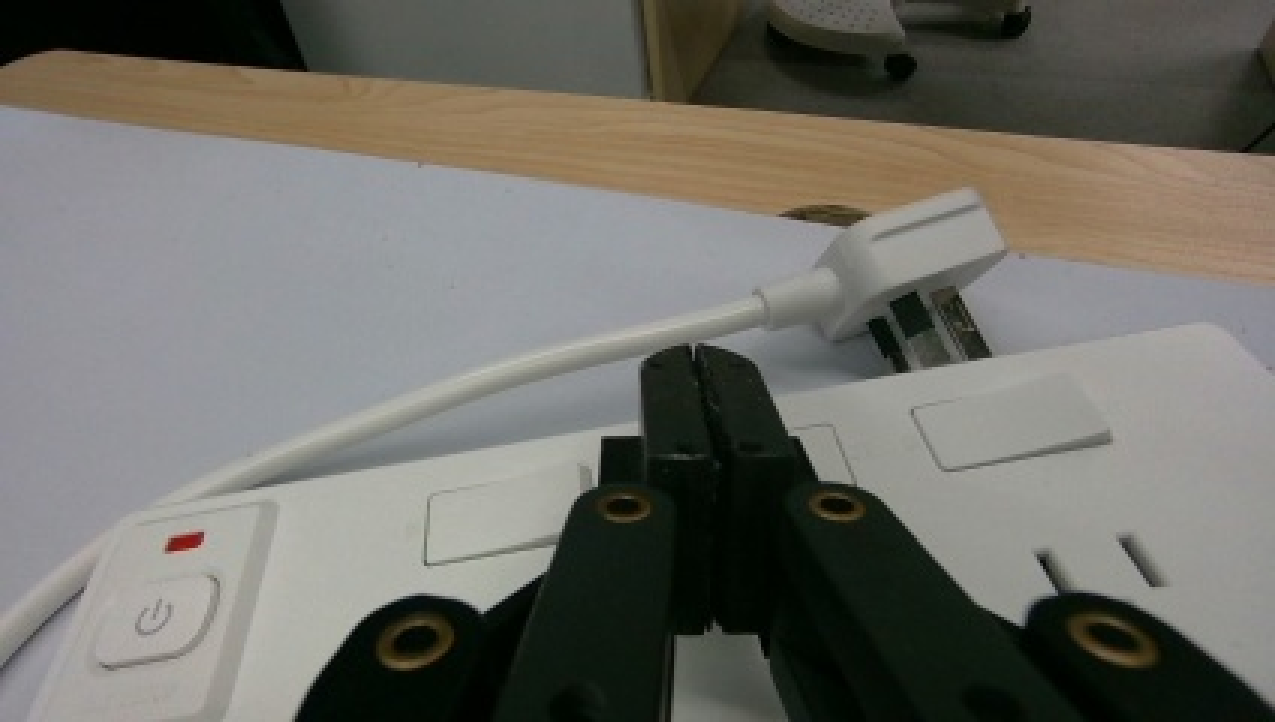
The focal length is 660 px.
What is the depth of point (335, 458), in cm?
15.8
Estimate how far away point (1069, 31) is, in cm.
154.4
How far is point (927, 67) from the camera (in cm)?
150.4
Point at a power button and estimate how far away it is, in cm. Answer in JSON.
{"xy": [157, 621], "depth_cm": 10.5}
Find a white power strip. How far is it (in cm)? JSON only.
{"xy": [1114, 500], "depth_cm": 10.2}
